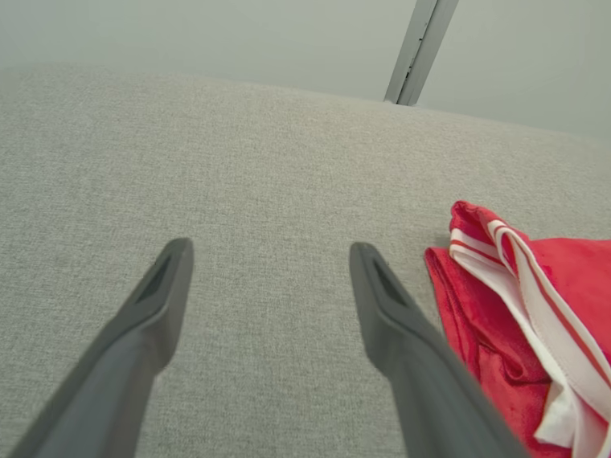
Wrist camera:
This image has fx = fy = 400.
[request] How much is the distance from the point at (277, 399) to the point at (183, 64) (inches)? Leave out the unit.
[reply] 29.9
[request] What's the distance from my viewpoint to the point at (277, 399) (inches)? Leave out the unit.
[reply] 7.2
[request] how far apart the point at (446, 225) and the point at (216, 336)
Answer in inches. Leave out the unit.
[reply] 7.4
